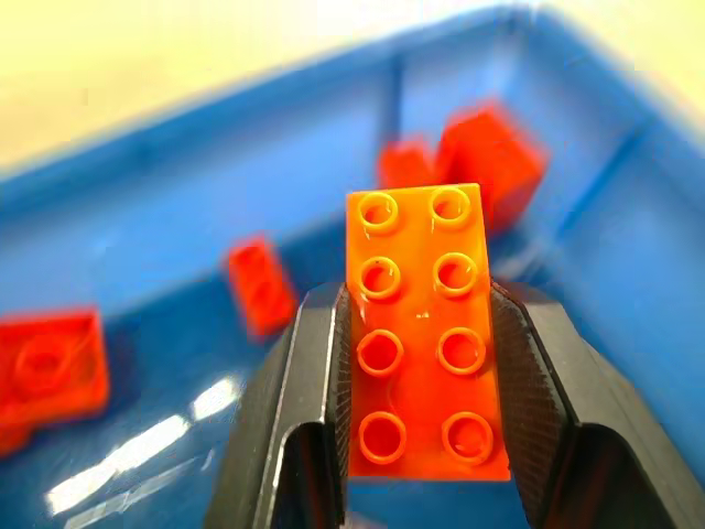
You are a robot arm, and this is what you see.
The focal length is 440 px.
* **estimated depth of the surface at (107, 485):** 129 mm.
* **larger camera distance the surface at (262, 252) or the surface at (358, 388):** The surface at (262, 252).
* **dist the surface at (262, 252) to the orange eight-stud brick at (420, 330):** 61 mm.
